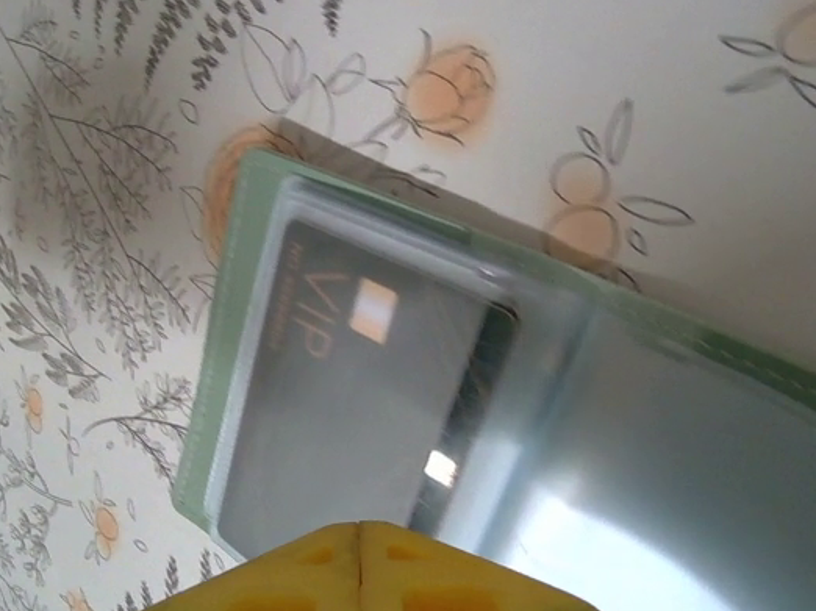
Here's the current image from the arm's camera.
Query: Moving forward 3.8 in along where it's aimed, does the hand stay short of the black credit card located at 380,358?
Result: No.
